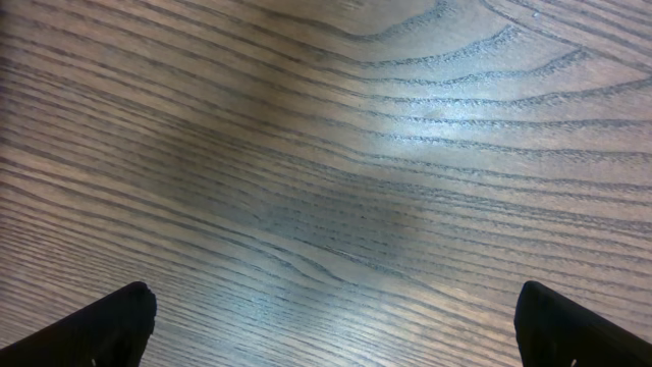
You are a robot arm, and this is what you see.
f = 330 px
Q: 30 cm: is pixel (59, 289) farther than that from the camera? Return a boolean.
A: False
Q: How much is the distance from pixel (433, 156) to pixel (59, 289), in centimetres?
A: Approximately 20.8 cm.
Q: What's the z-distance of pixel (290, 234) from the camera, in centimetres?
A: Approximately 16.3 cm.
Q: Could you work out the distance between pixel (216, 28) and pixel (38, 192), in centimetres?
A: Approximately 12.3 cm.
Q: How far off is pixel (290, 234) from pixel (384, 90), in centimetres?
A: Approximately 8.1 cm.
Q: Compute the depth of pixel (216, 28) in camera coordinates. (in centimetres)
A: Approximately 14.1 cm.
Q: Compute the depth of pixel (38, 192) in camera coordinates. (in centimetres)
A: Approximately 16.4 cm.
